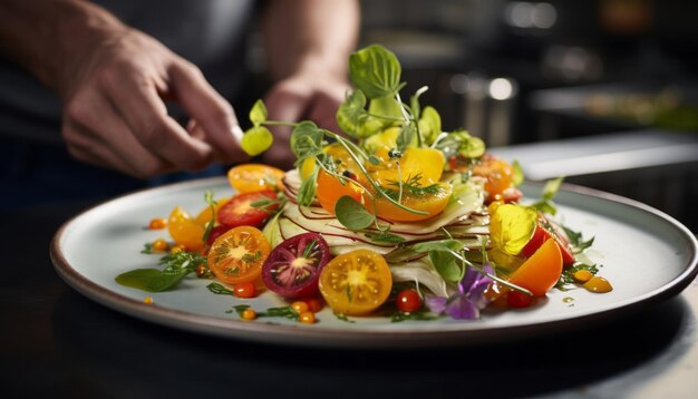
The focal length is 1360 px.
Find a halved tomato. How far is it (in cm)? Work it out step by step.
Position in the image: (356, 282)
Opposite edges: (321, 293), (389, 271)
Size in the image = sqrt((389 - 321)**2 + (293 - 271)**2) = 71 px
True size ~ 3.0 cm
Distance from the camera = focal length * true size / size in the image = 1360 * 3.0 / 71 = 57.5 cm
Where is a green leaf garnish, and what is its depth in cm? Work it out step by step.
Position in the image: (164, 275)
Opposite edges: (117, 282), (205, 259)
Size in the image = sqrt((205 - 117)**2 + (282 - 259)**2) = 91 px
True size ~ 4.0 cm
Distance from the camera = focal length * true size / size in the image = 1360 * 4.0 / 91 = 59.8 cm
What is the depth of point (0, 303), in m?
0.597
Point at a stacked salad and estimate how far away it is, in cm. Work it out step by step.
Position in the image: (374, 220)
Opposite edges: (156, 220), (591, 240)
Size in the image = sqrt((591 - 156)**2 + (240 - 220)**2) = 435 px
True size ~ 19.7 cm
Distance from the camera = focal length * true size / size in the image = 1360 * 19.7 / 435 = 61.6 cm
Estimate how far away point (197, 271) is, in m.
0.622
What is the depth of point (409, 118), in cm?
66.3
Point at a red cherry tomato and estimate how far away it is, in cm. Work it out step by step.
Position in the image: (296, 265)
Opposite edges: (271, 290), (323, 239)
Size in the image = sqrt((323 - 271)**2 + (290 - 239)**2) = 73 px
True size ~ 3.2 cm
Distance from the camera = focal length * true size / size in the image = 1360 * 3.2 / 73 = 59.6 cm
